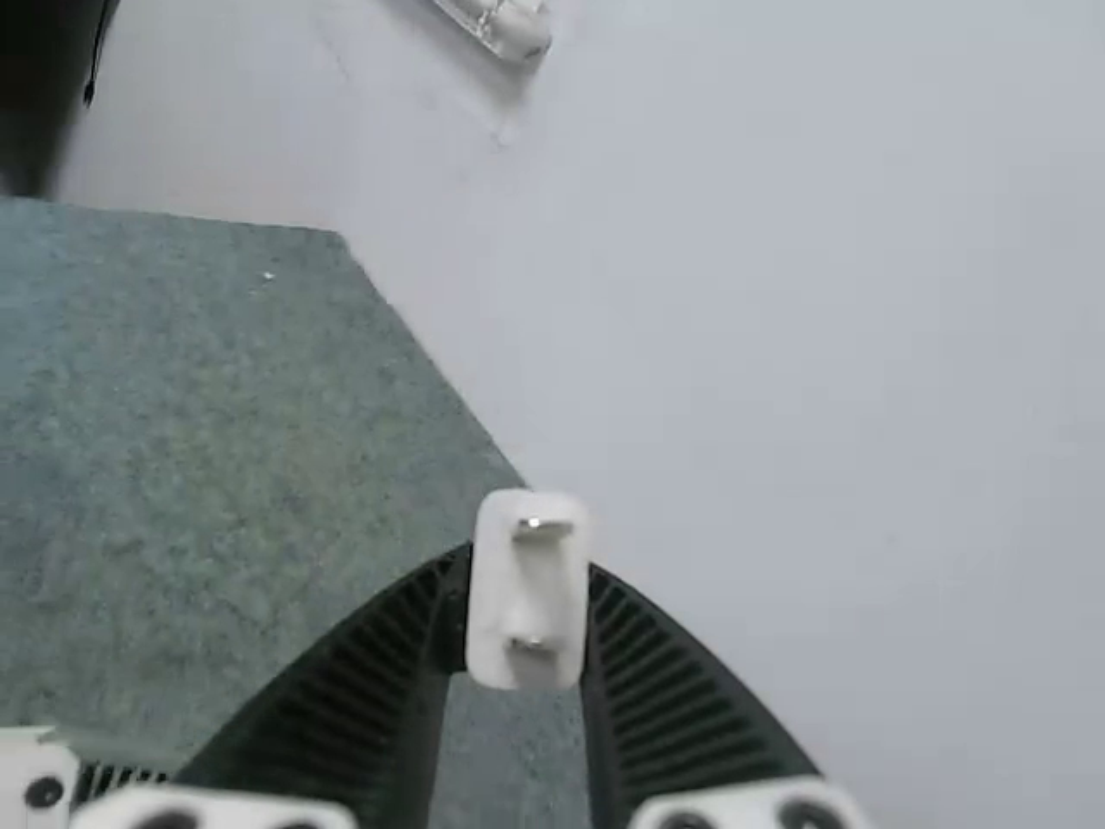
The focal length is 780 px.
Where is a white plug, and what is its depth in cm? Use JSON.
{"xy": [529, 550], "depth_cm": 12.1}
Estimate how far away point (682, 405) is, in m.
0.510
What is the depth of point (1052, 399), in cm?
39.7
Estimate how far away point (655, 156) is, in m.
0.524
